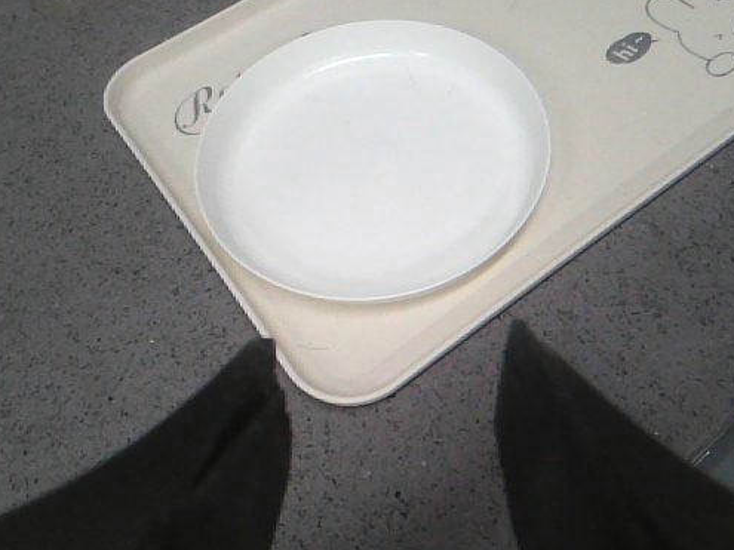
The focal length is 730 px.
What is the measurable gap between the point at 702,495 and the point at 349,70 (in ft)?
1.232

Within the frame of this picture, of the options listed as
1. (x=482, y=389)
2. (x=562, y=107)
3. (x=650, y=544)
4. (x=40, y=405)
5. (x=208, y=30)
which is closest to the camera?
(x=650, y=544)

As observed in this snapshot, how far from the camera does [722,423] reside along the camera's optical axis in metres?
0.299

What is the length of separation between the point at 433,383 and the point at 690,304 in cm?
12.1

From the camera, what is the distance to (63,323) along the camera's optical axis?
0.366 m

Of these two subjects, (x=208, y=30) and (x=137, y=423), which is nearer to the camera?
(x=137, y=423)

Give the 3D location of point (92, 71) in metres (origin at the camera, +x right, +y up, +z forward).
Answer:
(-0.171, 0.127, 0.456)

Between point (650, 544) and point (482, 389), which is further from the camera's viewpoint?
point (482, 389)

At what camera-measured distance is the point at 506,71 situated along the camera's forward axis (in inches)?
15.25

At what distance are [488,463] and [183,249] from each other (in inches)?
7.33

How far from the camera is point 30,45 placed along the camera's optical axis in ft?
1.568

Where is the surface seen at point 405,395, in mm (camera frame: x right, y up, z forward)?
(17, -52, 323)

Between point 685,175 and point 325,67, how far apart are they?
208 millimetres

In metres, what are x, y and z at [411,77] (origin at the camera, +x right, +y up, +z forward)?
(0.026, 0.113, 0.411)

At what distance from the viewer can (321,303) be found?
1.148 feet

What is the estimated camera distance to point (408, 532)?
11.62 inches

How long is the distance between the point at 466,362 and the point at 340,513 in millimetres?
83

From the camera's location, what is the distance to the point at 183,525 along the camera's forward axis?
7.5 centimetres

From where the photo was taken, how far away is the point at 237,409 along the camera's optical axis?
9.6 cm

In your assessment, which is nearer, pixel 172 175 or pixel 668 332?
pixel 668 332

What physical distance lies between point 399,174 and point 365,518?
170 mm

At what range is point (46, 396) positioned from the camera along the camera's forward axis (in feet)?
1.141

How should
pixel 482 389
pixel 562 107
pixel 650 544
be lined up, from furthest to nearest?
pixel 562 107 > pixel 482 389 > pixel 650 544
